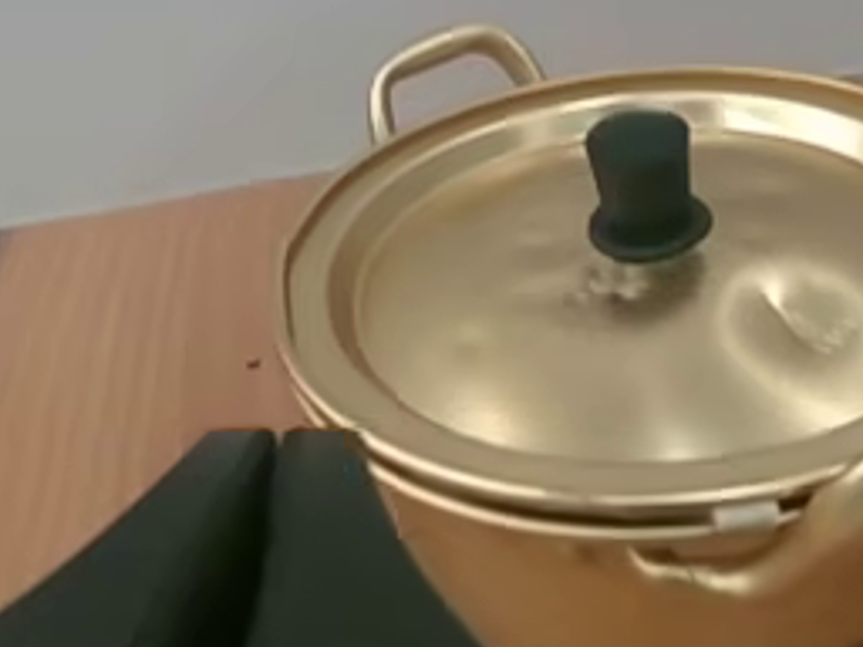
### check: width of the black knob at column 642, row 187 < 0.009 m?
no

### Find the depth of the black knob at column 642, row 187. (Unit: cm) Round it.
approximately 28 cm

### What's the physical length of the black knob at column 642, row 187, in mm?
approximately 32 mm

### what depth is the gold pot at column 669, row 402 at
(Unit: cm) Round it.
approximately 25 cm

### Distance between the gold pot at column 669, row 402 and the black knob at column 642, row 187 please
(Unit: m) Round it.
approximately 0.05 m

